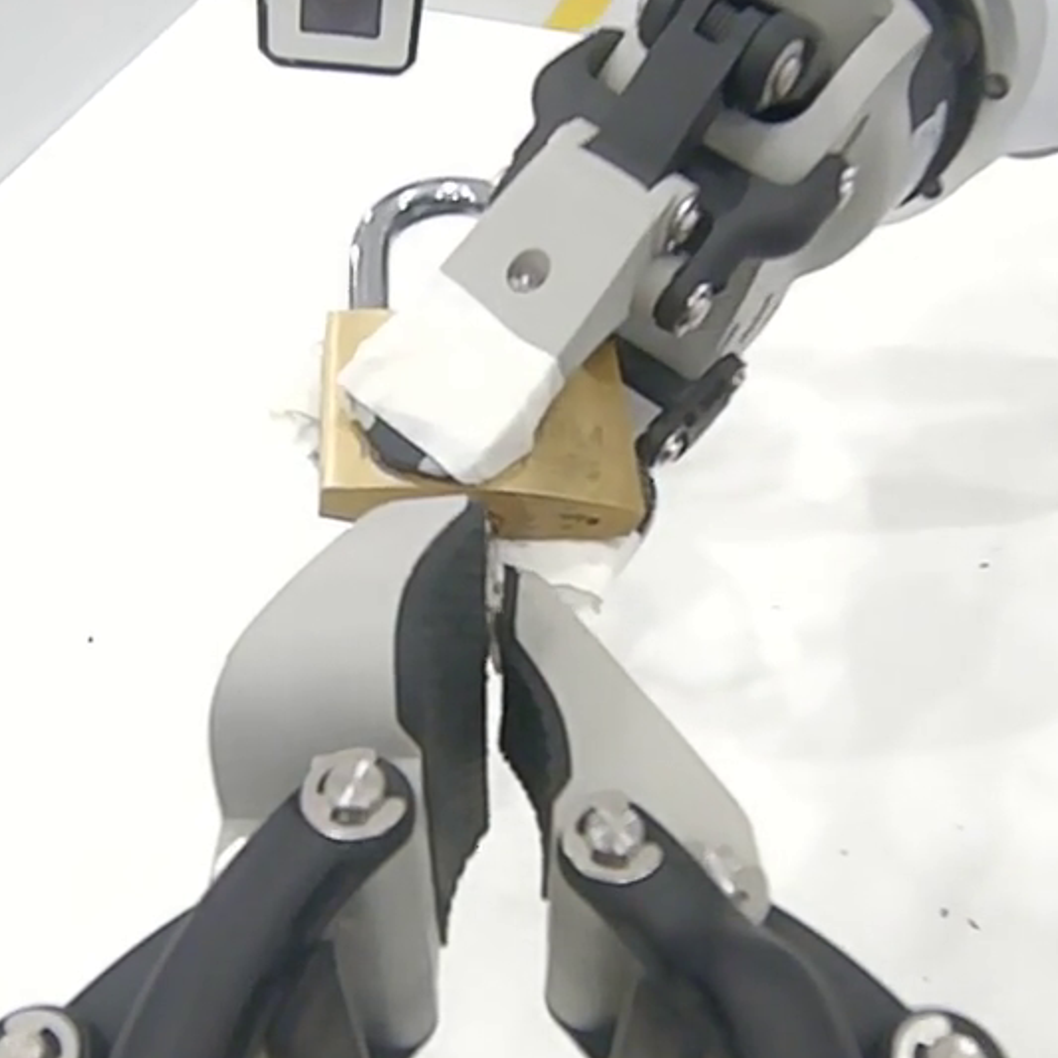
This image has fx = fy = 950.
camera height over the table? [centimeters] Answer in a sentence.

It's 31 cm up.

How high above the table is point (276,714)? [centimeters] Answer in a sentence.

It's 22 cm up.

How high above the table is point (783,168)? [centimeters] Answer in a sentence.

It's 23 cm up.

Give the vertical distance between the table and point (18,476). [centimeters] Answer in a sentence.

Its height is 0 cm.

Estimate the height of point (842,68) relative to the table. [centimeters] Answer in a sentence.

Its height is 24 cm.

